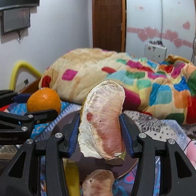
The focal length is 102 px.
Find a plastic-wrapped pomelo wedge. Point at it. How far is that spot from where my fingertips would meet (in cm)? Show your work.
Where the fingertips would meet: at (100, 119), depth ≈ 12.9 cm
Plastic-wrapped pomelo wedge: at (102, 120), depth ≈ 9.4 cm
Forward = object depth − fingertip depth = 9.4 − 12.9 = -3.5 cm
Right of the fingertips ≈ 0.2 cm
Down from the fingertips ≈ -0.9 cm
Straight-line distance = √(forward² + right² + down²) = √((-3.5)² + 0.2² + (-0.9)²) = 3.6 cm
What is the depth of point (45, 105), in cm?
13.9
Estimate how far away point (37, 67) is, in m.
1.254
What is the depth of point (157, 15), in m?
1.217
